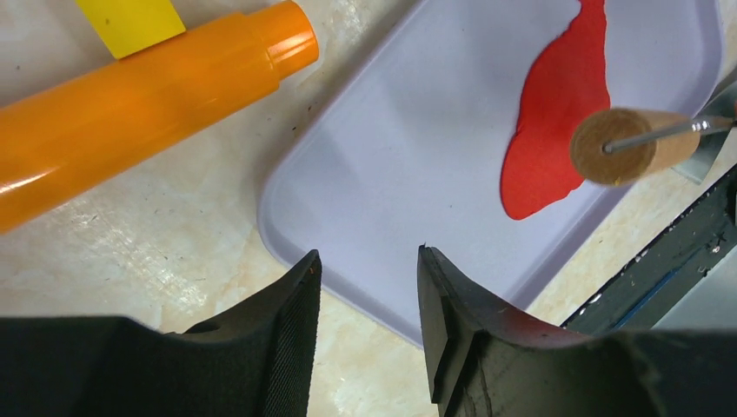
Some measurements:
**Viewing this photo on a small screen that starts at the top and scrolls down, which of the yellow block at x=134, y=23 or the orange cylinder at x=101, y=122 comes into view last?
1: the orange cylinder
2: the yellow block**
1

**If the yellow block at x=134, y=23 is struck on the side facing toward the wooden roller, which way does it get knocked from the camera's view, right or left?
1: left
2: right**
1

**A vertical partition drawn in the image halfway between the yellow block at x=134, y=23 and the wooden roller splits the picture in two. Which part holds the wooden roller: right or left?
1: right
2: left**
1

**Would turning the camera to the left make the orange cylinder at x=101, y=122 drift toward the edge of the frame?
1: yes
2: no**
2

